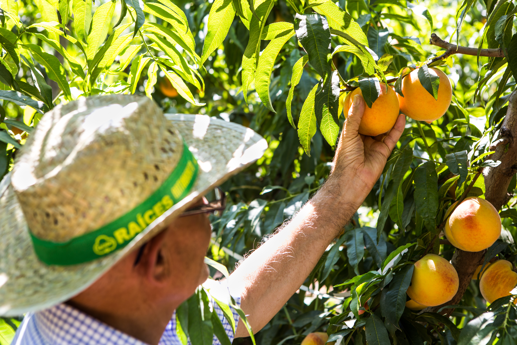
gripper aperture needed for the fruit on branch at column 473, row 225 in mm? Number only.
80
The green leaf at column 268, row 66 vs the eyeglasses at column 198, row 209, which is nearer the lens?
eyeglasses
